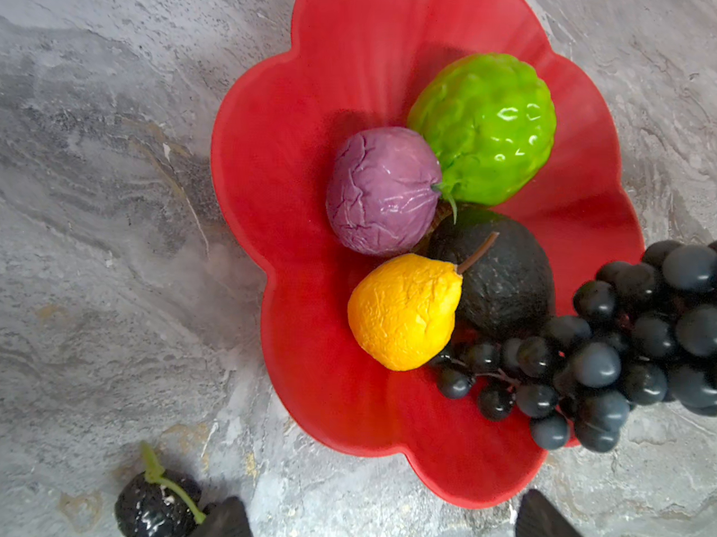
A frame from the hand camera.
Query: Which is safer from a crop that removes the top part of the photo, the bumpy green ball or the dark avocado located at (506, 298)? Answer in JSON.
Result: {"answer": "the dark avocado"}
Query: To move the dark avocado toward the frame edge it is already nearest, should the wrist yaw right or left? Answer in JSON.
Result: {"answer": "left"}
Query: Which way should I slide the picture under the crop box to centre the dark avocado, right or left? Answer in JSON.
Result: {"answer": "left"}
Query: With pixel rows counted downward from the top edge, which has the smaller row number, the bumpy green ball or the dark avocado? Answer in JSON.
Result: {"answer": "the bumpy green ball"}
